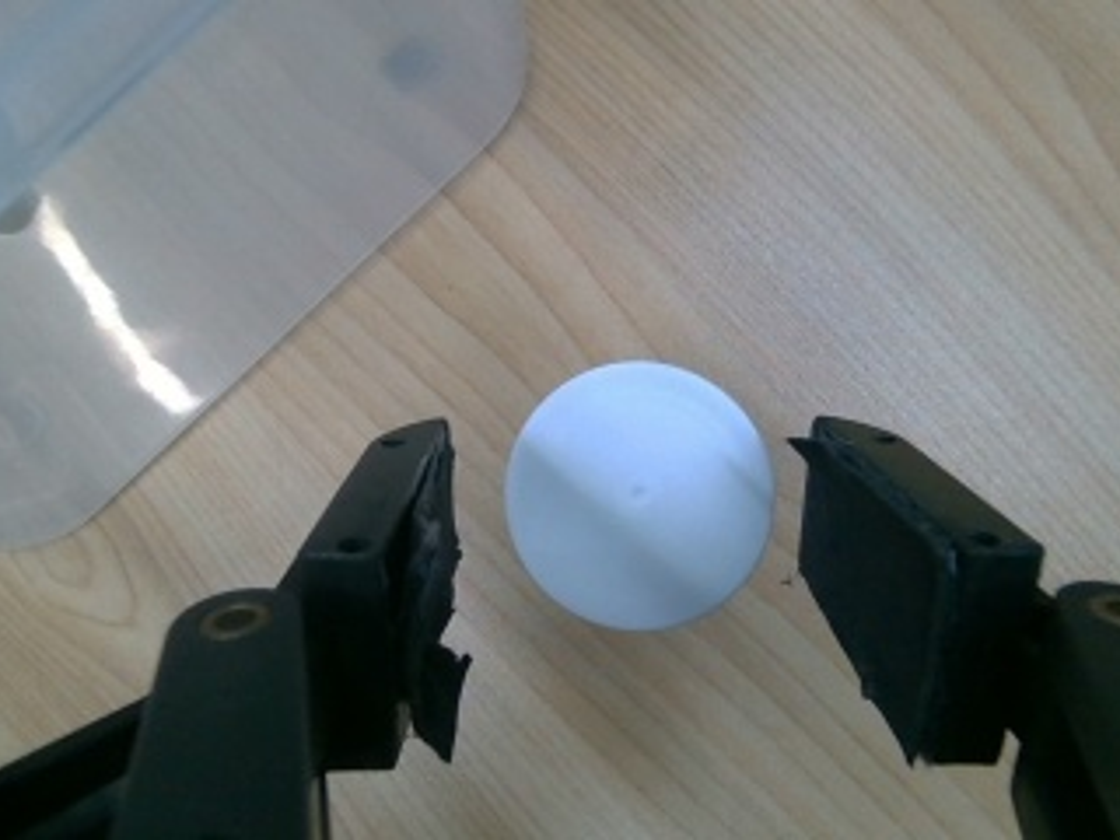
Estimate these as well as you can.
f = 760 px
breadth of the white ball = 3.9 centimetres
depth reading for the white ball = 11.3 centimetres
